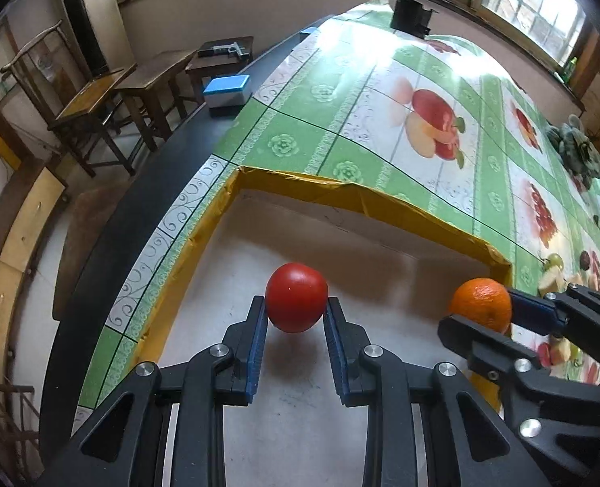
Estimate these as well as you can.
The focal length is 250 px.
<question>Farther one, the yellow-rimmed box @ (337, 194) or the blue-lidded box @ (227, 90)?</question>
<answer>blue-lidded box</answer>
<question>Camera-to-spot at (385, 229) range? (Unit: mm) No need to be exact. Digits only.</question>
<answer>144</answer>
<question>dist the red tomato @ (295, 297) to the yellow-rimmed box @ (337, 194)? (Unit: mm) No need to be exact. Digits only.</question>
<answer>61</answer>
